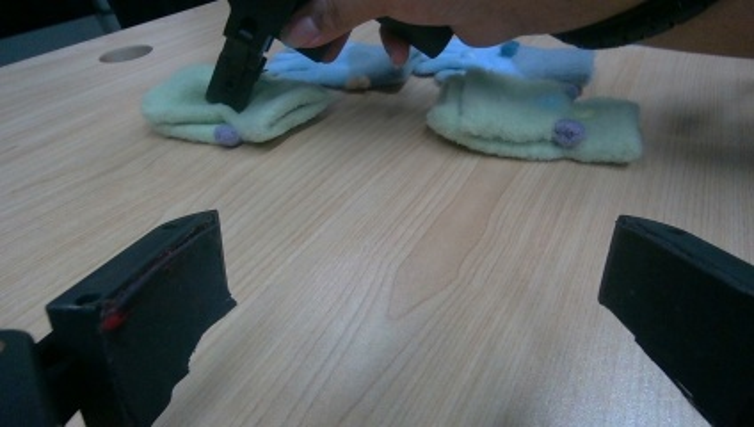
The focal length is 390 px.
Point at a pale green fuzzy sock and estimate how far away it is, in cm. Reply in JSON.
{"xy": [288, 102], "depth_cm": 24.0}
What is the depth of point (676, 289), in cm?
6.9
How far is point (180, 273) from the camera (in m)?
0.07
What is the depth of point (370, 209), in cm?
19.2
